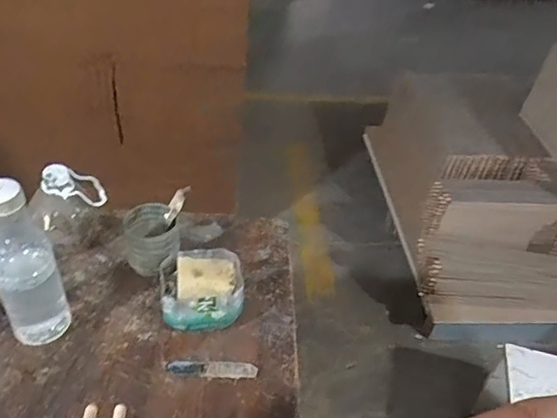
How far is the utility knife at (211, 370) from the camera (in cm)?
58.6
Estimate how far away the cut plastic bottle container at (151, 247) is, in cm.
69.6
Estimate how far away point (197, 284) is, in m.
0.592
